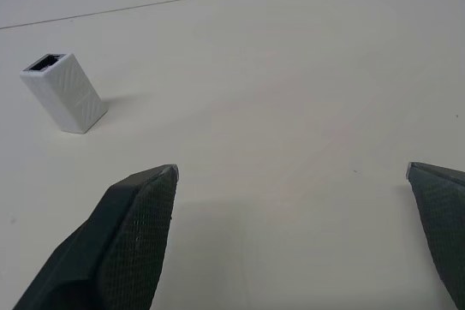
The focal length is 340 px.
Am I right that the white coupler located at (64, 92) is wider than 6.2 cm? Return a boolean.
false
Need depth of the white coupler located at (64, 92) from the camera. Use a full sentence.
Looking through the camera, the white coupler located at (64, 92) is about 15.5 cm away.
